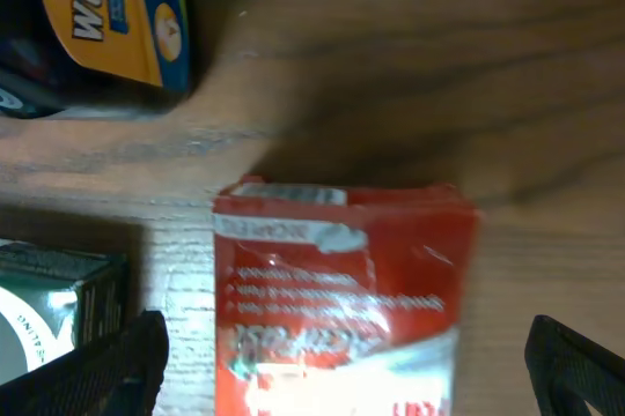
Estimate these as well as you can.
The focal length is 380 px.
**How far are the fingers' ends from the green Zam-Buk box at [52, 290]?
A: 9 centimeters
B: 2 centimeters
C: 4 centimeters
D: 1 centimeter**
A

